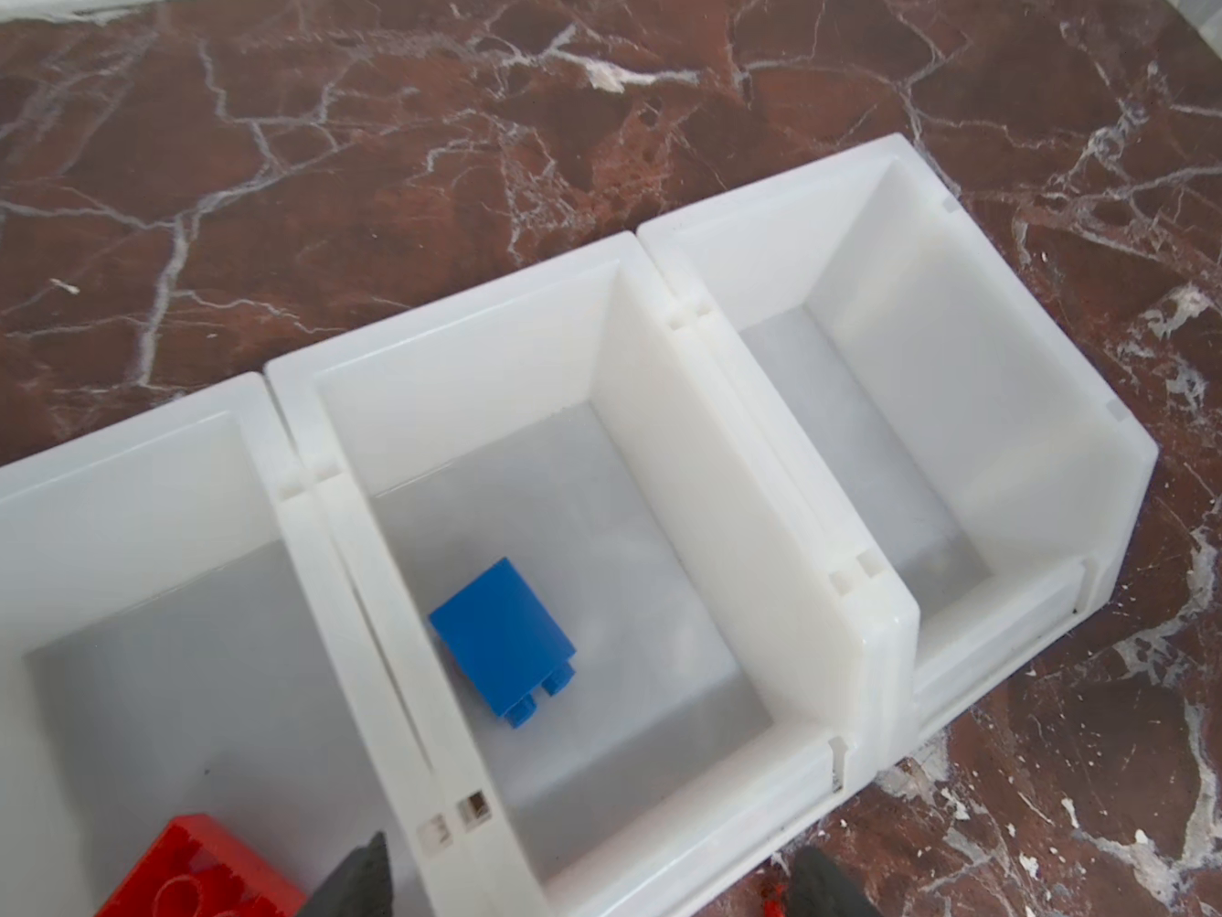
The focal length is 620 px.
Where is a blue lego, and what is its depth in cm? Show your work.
Position in the image: (509, 645)
Edge pixels: (465, 588), (539, 686)
Size in the image = √((539 - 465)² + (686 - 588)²) = 123 px
True size ≈ 3.8 cm
Depth = focal length · true size / size in the image = 620 · 3.8 / 123 = 19.2 cm
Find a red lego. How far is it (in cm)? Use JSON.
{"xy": [198, 909], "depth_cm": 17.3}
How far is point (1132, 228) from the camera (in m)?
0.356
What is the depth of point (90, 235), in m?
0.267
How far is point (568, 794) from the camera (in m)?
0.214
